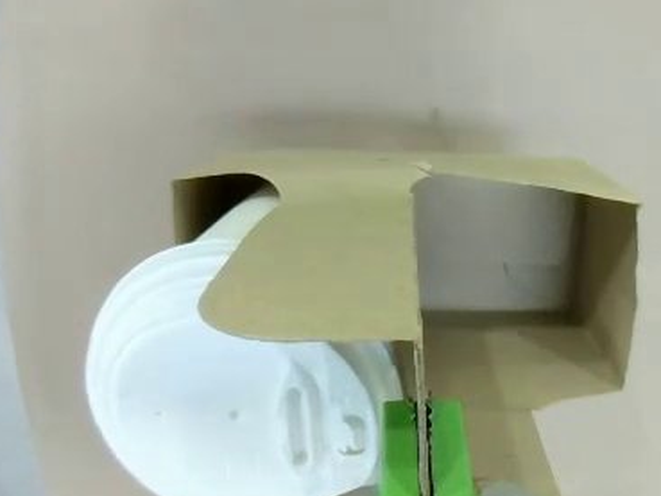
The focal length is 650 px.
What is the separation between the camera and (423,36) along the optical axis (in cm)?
40.7

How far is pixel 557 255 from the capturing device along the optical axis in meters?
0.430

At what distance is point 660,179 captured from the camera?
16.19 inches

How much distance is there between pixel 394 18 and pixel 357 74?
44mm

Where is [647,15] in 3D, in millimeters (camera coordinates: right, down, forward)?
(212, -163, 387)

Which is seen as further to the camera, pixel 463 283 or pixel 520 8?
pixel 463 283

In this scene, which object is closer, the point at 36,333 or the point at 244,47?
the point at 244,47

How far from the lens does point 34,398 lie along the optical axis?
494 millimetres

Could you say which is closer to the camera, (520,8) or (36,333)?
(520,8)

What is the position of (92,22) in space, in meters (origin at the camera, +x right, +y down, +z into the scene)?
(-0.171, -0.161, 0.424)

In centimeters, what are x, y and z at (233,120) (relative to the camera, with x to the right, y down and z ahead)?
(-6.6, -8.6, 43.1)

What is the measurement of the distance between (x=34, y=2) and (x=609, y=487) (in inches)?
22.93

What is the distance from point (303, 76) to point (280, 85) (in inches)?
0.65

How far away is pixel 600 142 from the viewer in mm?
411

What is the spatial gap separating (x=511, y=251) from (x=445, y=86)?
4.75 inches

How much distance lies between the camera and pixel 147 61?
42.7 cm

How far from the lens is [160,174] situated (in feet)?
1.456

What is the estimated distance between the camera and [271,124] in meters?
0.429

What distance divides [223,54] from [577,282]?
0.943 feet

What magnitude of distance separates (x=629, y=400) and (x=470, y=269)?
165 mm

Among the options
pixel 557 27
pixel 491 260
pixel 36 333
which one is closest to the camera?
pixel 557 27

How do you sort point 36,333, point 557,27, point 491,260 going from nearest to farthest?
point 557,27 → point 491,260 → point 36,333

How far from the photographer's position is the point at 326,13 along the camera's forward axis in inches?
16.12
